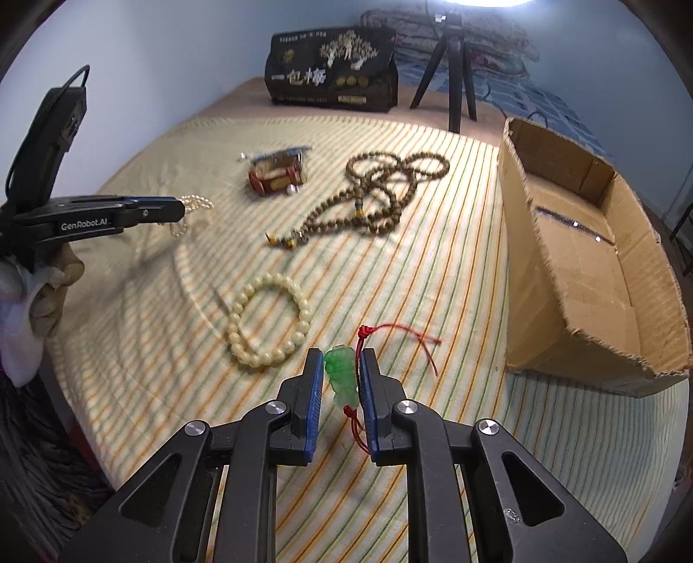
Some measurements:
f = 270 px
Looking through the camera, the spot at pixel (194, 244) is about 8.1 in away.
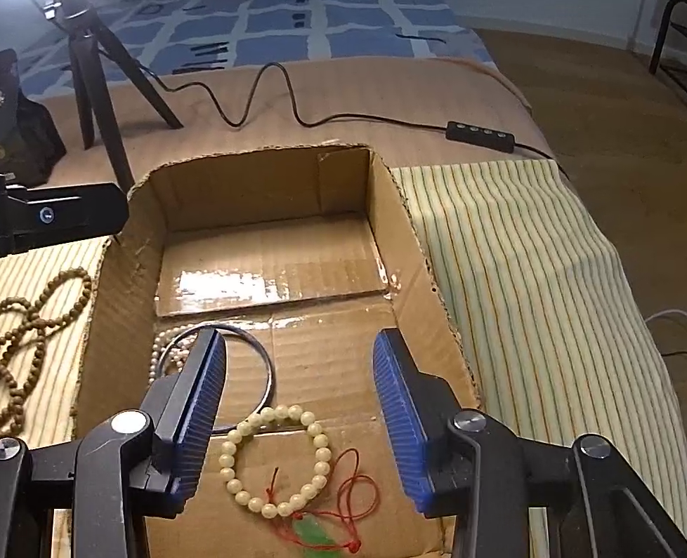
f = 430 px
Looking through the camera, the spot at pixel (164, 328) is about 10.2 in away.
